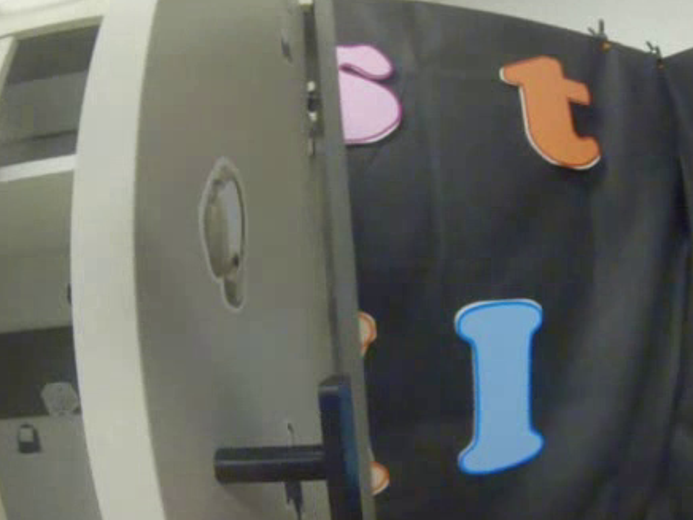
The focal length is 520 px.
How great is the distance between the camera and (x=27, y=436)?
20.72 inches

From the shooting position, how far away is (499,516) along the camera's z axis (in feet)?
2.384

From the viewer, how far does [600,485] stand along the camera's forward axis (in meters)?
0.771

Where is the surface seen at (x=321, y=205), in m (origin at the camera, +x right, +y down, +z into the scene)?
(-0.017, -0.044, 0.356)

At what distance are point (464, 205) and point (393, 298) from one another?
0.674ft

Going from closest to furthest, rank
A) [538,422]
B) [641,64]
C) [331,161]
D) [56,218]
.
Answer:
[331,161] < [56,218] < [538,422] < [641,64]

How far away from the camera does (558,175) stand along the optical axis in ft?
2.721

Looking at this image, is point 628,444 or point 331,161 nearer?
point 331,161

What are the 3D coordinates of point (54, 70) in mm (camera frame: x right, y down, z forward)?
(-295, -246, 435)

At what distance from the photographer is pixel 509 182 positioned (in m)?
0.806

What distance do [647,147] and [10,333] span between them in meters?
1.122

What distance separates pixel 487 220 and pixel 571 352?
0.293 metres

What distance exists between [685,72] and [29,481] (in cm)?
146.3

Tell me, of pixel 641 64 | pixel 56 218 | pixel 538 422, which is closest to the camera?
pixel 56 218

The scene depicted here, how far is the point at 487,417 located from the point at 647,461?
39.7cm

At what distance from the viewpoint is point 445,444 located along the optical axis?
721mm

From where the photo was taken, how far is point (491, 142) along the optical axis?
0.811m

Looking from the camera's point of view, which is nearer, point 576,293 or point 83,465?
point 83,465

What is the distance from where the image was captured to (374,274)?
2.375 ft

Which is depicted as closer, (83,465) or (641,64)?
(83,465)

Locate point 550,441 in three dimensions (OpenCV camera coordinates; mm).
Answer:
(354, 337, 766)

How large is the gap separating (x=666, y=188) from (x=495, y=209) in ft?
1.300

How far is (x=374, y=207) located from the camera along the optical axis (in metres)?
0.739
